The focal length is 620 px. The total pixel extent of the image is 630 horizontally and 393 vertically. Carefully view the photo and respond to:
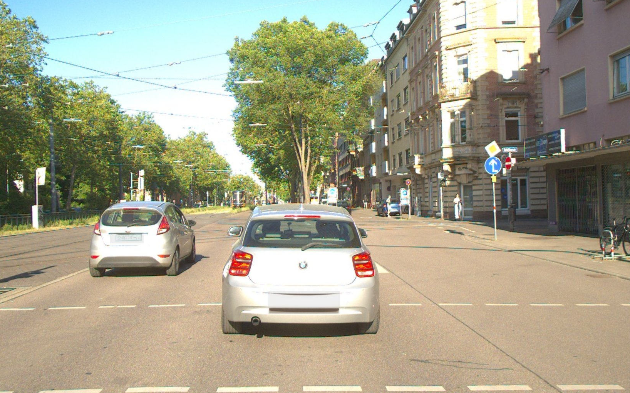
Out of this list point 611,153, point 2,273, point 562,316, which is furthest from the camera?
point 611,153

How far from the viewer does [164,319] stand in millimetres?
7769

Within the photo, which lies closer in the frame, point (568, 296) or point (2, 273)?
point (568, 296)

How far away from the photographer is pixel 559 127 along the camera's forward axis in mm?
25861

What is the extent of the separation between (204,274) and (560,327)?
281 inches

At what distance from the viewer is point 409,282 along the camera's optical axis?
11.3 meters

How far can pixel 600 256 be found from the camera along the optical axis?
15498 mm

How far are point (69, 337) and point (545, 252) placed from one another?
13.7 m

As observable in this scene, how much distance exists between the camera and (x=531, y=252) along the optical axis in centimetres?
1745

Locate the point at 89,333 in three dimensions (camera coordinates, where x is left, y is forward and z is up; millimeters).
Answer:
(2528, 6991, -1470)

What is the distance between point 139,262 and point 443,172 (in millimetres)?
34131

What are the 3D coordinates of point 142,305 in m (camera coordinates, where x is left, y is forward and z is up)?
(2.43, 8.73, -1.47)

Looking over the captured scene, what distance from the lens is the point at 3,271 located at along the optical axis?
13.2 m

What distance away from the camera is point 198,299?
927 cm

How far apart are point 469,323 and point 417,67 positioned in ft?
153

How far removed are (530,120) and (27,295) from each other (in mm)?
37099

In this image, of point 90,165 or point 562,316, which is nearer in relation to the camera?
point 562,316

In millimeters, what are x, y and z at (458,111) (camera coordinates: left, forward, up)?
(-9581, 41656, 5442)

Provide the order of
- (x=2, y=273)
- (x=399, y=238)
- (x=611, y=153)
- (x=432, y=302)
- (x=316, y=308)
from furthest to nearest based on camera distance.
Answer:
(x=399, y=238) → (x=611, y=153) → (x=2, y=273) → (x=432, y=302) → (x=316, y=308)

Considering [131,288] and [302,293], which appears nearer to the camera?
[302,293]

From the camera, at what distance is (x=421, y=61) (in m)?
50.7

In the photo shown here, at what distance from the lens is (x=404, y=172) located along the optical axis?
55549mm

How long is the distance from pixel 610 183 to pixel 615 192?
1.23ft
